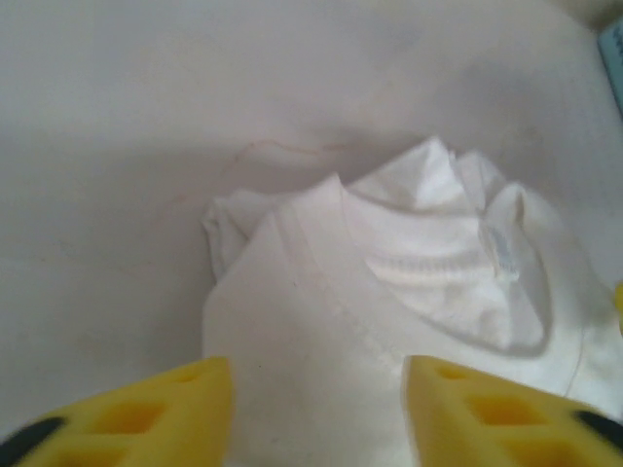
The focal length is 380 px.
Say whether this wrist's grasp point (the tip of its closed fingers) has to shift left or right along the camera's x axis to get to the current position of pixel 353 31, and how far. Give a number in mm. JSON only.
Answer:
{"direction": "right", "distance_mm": 27}

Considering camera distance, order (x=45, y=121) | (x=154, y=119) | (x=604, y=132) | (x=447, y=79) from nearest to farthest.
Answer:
1. (x=45, y=121)
2. (x=154, y=119)
3. (x=447, y=79)
4. (x=604, y=132)

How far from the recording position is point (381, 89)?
259 mm

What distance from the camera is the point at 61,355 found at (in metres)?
0.130

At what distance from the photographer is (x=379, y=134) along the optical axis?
0.797 feet

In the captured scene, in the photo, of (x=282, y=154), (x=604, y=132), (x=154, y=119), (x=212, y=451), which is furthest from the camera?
(x=604, y=132)

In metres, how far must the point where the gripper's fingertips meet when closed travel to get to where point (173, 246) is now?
0.091

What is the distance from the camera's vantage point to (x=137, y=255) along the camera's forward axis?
15.1 cm

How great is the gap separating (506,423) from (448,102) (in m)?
0.269

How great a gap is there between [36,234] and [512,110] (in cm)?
36.6

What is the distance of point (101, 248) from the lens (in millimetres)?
146

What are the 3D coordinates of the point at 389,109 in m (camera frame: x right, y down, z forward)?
(0.052, -0.083, 0.257)

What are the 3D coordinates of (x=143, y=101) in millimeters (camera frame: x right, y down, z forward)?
(-76, -60, 172)

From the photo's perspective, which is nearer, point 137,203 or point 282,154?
point 137,203

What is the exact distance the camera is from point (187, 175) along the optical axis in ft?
0.562

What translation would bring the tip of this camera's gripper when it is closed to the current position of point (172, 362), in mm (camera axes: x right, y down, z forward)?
(-54, 14, 51)

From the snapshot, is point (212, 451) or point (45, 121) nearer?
point (212, 451)

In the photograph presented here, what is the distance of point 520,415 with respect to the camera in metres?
0.070

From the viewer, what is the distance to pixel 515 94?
0.355 m

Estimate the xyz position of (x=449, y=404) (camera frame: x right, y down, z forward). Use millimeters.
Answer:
(24, 30, 67)

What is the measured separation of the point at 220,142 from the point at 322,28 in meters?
0.121

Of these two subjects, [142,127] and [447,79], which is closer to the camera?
[142,127]

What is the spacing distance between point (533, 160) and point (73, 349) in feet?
1.185

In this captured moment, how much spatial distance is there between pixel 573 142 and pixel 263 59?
344 millimetres

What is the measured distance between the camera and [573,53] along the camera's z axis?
18.27 inches

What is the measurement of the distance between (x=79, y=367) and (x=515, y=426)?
0.134m

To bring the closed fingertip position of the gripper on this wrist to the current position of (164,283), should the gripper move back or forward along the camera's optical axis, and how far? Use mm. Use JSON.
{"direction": "forward", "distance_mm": 57}
